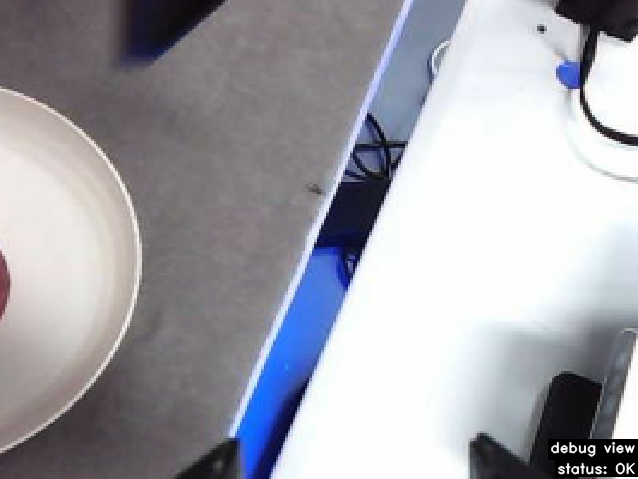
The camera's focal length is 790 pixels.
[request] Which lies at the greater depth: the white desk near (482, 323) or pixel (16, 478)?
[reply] white desk near (482, 323)
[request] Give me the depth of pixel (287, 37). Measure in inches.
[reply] 19.2
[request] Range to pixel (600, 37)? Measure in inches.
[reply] 20.7
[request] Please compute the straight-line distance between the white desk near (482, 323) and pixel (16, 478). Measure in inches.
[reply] 10.0
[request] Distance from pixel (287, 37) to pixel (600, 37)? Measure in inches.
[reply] 8.2
